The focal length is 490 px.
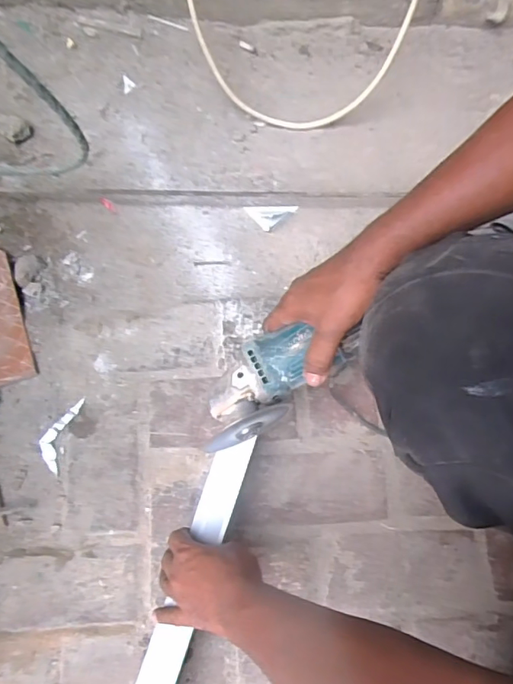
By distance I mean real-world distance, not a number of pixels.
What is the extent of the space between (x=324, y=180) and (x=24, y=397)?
0.546m

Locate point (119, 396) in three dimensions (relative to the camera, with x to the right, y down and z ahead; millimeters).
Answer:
(-184, 76, 651)

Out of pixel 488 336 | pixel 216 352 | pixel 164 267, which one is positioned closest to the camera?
pixel 488 336

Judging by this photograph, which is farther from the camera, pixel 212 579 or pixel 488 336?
pixel 212 579

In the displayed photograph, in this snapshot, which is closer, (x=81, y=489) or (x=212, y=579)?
(x=212, y=579)

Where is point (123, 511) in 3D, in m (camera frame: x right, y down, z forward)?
(-0.168, 0.216, 0.594)

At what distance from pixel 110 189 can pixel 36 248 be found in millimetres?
141

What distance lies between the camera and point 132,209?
2.552 ft

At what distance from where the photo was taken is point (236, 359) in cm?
49.4

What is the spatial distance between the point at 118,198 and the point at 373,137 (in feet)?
1.348

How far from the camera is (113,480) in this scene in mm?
608

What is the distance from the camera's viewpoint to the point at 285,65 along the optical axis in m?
0.868

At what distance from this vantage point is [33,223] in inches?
30.15

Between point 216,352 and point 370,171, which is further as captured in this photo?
point 370,171

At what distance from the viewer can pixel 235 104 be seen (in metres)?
0.831

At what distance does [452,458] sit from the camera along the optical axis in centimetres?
27.0

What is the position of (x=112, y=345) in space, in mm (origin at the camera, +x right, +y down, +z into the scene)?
(-196, 8, 668)

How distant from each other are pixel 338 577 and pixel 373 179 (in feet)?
1.938

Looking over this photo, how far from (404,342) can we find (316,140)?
63.9 cm

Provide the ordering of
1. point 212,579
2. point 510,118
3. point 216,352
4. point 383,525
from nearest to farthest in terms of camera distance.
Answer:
point 510,118 → point 212,579 → point 383,525 → point 216,352

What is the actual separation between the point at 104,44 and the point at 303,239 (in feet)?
1.551

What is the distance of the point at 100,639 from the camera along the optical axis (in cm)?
54.0

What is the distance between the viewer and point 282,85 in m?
0.857
